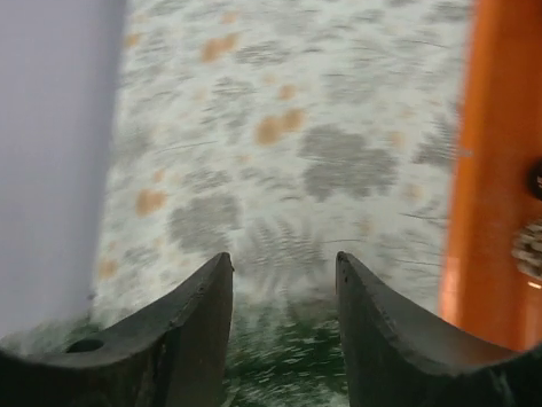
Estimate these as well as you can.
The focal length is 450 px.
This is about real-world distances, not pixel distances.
**Question:** What's the as-the-crow-flies distance from the point at (339, 55) to the point at (179, 294)? Use a full sentence.
**Answer:** The direct distance between the point at (339, 55) and the point at (179, 294) works out to 18.2 inches.

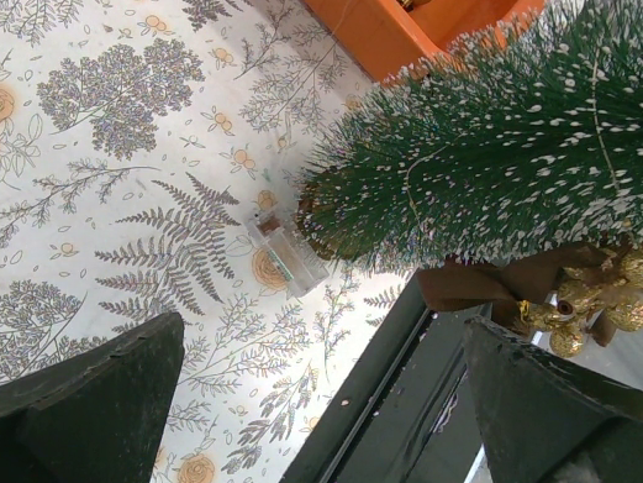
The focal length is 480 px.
**Question:** What's the as-the-crow-flies distance from the point at (472, 424) to the point at (132, 182)? Use a full sentence.
**Answer:** The direct distance between the point at (472, 424) and the point at (132, 182) works out to 15.1 inches.

